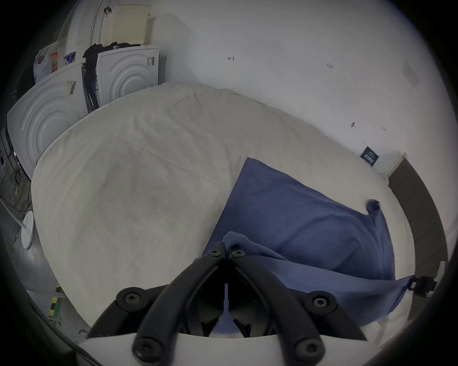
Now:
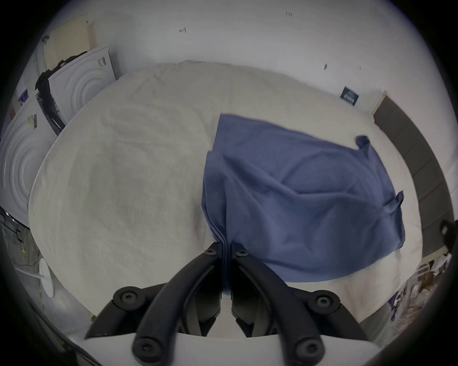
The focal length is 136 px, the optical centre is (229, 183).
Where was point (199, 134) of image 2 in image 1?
[222, 172]
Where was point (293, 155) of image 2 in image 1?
[304, 214]
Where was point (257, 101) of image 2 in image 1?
[283, 151]
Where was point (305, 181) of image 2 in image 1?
[308, 241]
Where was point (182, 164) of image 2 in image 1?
[199, 196]
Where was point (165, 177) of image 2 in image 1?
[180, 204]
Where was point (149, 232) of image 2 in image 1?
[149, 249]
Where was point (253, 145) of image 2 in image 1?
[269, 197]
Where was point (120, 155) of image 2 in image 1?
[143, 164]
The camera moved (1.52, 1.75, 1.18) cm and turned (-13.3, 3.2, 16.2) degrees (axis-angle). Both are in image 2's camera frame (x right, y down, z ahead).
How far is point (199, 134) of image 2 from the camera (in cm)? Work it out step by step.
Match in image 1: (222, 172)
Lens distortion: small
With the camera's turn undone = (222, 172) rotated by (13.3, -3.2, -16.2) degrees = (206, 143)
Disparity in y = 143 - 134 = 9 px, too small to triangulate
Estimated depth: about 25.3 cm
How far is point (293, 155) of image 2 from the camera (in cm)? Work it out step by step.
Match in image 1: (304, 214)
Lens distortion: too large to triangulate
Estimated depth: about 25.0 cm
